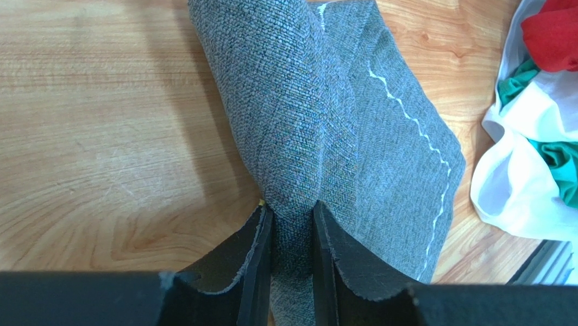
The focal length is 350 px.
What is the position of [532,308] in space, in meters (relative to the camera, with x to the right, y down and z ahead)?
(0.022, 0.013, 0.031)

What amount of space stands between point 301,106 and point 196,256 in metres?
0.073

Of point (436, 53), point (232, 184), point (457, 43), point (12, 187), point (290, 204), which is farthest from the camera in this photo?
point (457, 43)

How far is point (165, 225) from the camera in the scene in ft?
0.444

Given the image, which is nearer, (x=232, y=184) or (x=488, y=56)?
(x=232, y=184)

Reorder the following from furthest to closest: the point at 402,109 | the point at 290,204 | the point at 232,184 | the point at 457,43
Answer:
the point at 457,43 → the point at 402,109 → the point at 232,184 → the point at 290,204

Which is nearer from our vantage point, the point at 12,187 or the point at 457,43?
the point at 12,187

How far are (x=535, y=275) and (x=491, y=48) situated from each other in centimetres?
30.3

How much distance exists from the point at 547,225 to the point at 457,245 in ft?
0.486

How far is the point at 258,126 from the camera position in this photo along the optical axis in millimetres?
131

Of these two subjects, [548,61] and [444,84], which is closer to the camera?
[444,84]

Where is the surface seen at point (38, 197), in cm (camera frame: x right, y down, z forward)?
(-7.7, 1.1, 10.9)

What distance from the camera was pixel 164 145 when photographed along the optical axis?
0.135m

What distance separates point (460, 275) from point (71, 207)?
30.8 cm

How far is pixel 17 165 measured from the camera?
0.348 feet

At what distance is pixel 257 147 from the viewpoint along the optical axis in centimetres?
13.3

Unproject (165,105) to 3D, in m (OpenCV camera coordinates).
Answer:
(-0.047, -0.022, 0.136)

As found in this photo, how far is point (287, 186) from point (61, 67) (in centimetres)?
8.5

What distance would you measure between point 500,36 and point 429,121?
204 millimetres

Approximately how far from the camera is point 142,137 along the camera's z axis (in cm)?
13.0

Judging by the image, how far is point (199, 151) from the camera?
14.5 cm

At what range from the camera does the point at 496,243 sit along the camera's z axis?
0.365 meters

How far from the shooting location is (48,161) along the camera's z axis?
0.365 ft
